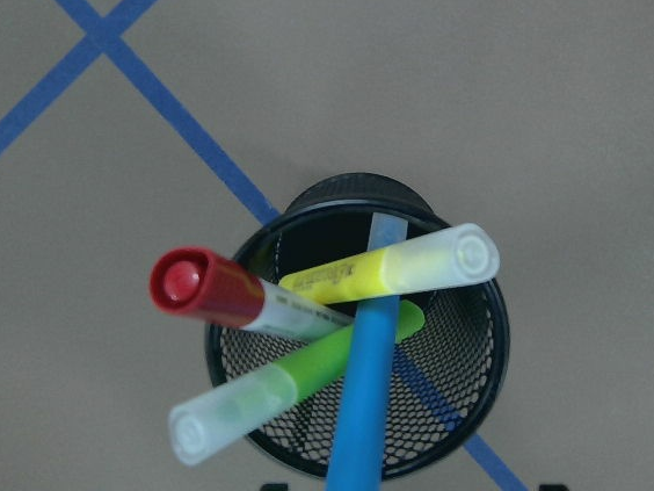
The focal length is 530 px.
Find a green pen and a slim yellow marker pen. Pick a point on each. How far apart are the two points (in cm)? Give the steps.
Green pen: pixel (219, 416), depth ~ 13.9 cm
Slim yellow marker pen: pixel (456, 255), depth ~ 13.6 cm
Gap in the image plane ~ 7.4 cm
Depth gap = 13.9 - 13.6 = 0.3 cm
Total distance = sqrt(gap in the image plane**2 + depth gap**2) = sqrt(7.4**2 + 0.3**2) = 7.4 cm
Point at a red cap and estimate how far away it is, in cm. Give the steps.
Location: (194, 282)
Opposite edges: (200, 318), (215, 253)
Apparent size = sqrt((215 - 200)**2 + (318 - 253)**2) = 67 px
Actual size ~ 1.6 cm
Distance = focal length * actual size / apparent size = 530 * 1.6 / 67 = 12.7 cm
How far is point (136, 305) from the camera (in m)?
0.26
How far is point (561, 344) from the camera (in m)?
0.26
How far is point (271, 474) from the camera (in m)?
0.27
